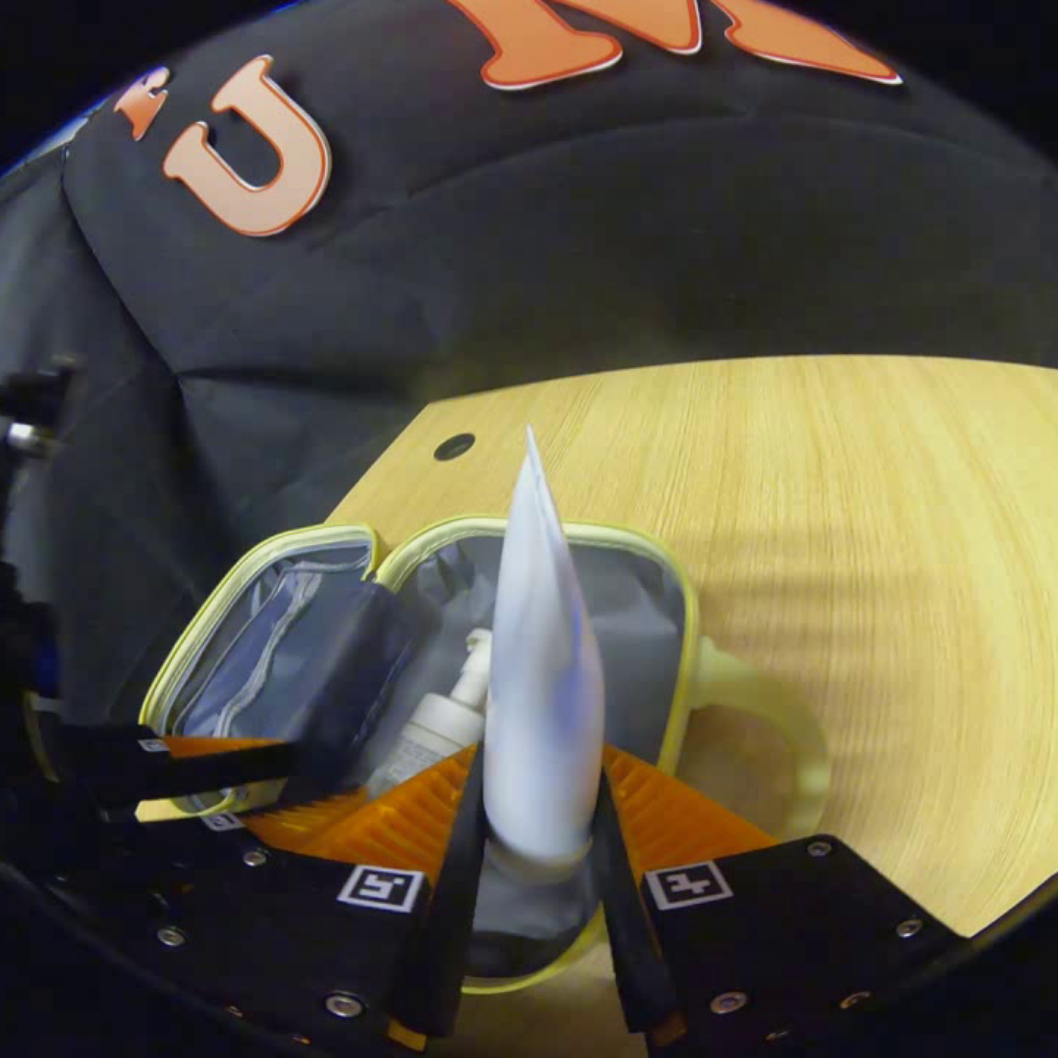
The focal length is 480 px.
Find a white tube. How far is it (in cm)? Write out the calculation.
Pixel: (545, 659)
Endpoints: (492, 653), (599, 660)
Size in pixels = sqrt((599 - 492)^2 + (660 - 653)^2) = 107 px
Physical size ≈ 2.5 cm
Distance from the camera = focal length * physical size / size in pixels = 480 * 2.5 / 107 = 11.2 cm
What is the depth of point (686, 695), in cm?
18.2
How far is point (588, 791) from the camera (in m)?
0.107
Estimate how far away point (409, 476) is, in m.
0.546
